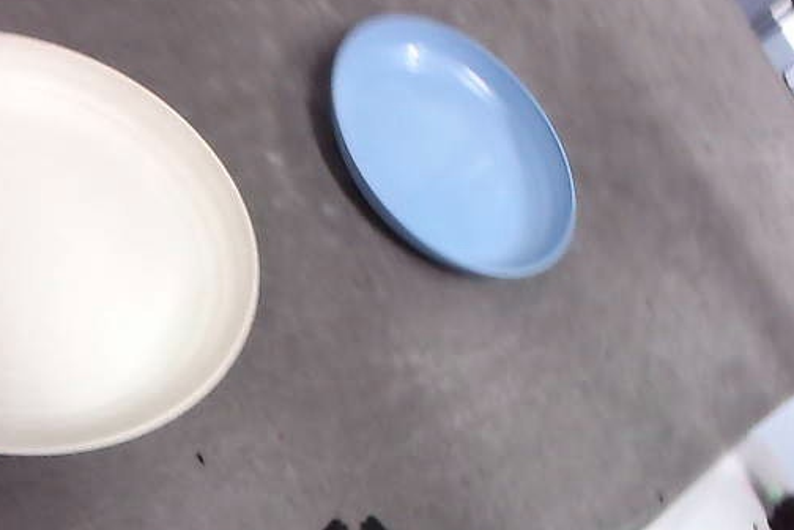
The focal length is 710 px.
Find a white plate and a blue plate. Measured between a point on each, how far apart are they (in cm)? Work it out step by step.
White plate: at (51, 265), depth ≈ 32.5 cm
Blue plate: at (449, 147), depth ≈ 50.3 cm
Offset across the image ≈ 23.1 cm
Depth offset = 50.3 - 32.5 = 17.8 cm
Total distance = √(offset across the image² + depth offset²) = √(23.1² + 17.8²) = 29.2 cm
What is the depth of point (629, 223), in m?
0.595
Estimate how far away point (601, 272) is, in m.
0.550
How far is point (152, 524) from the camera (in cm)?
30.9
